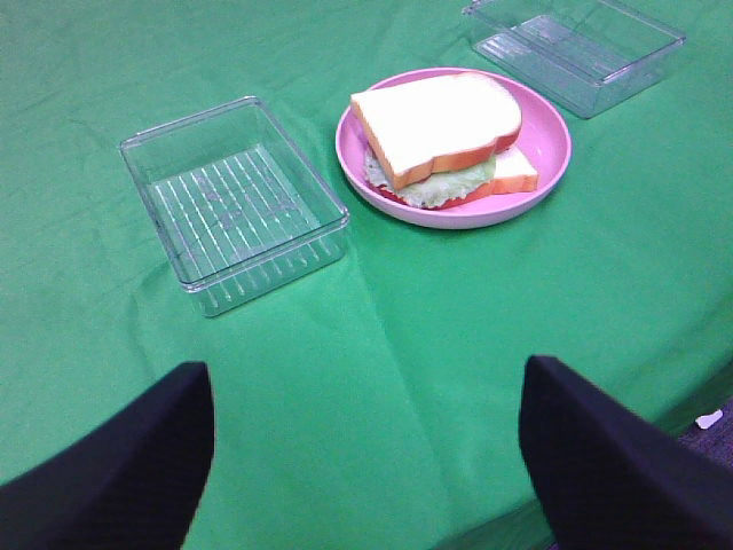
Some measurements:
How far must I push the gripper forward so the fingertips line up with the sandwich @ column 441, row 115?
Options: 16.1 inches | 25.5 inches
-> 16.1 inches
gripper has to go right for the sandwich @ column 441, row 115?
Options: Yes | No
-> Yes
